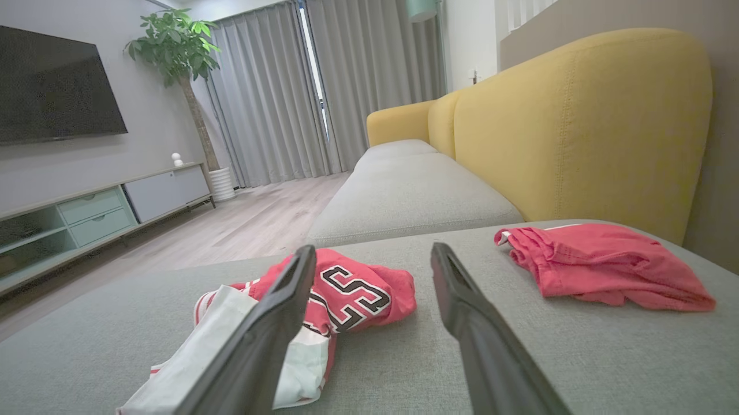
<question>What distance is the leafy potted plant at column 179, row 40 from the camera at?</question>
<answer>255.0cm.</answer>
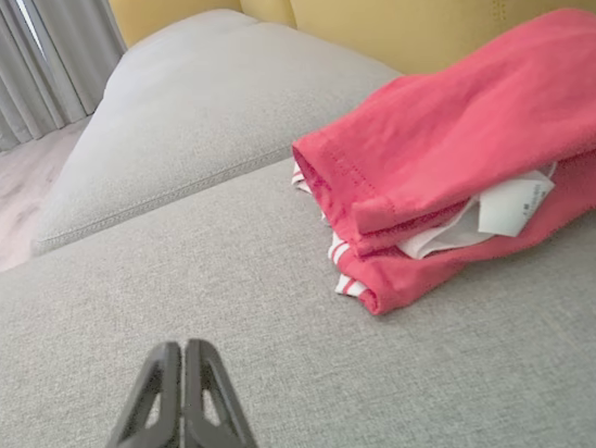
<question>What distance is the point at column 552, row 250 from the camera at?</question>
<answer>26.6cm.</answer>
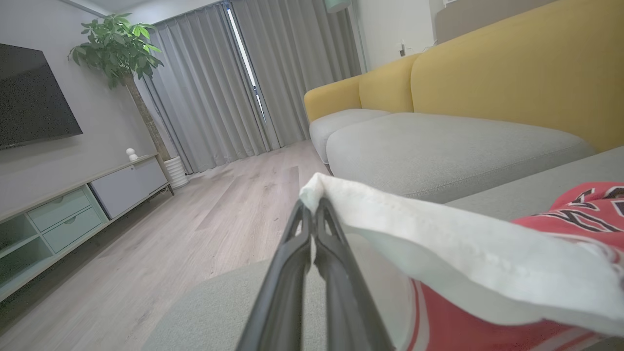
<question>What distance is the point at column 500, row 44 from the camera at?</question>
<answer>78.2cm.</answer>
